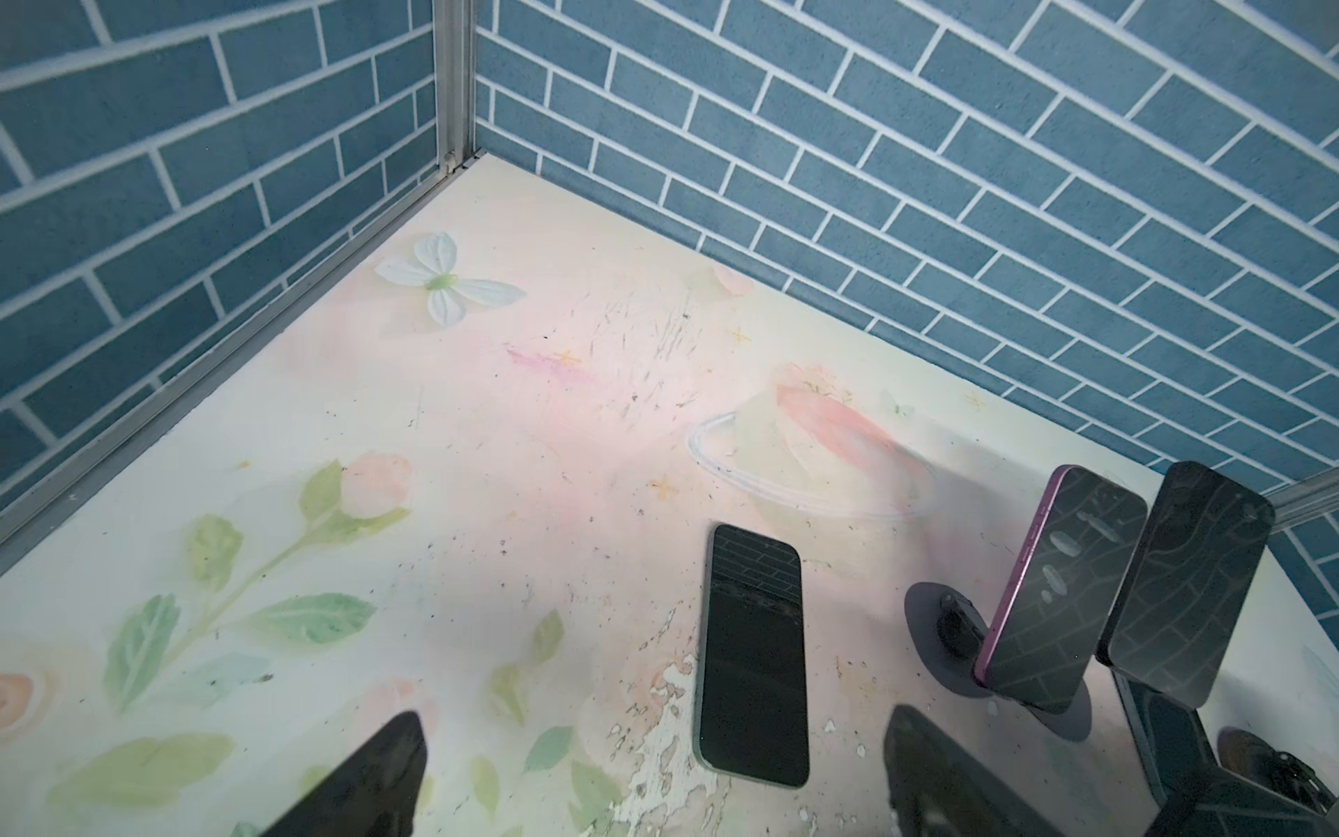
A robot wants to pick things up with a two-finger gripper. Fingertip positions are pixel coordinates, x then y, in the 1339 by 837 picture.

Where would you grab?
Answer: [[690, 624], [811, 658]]

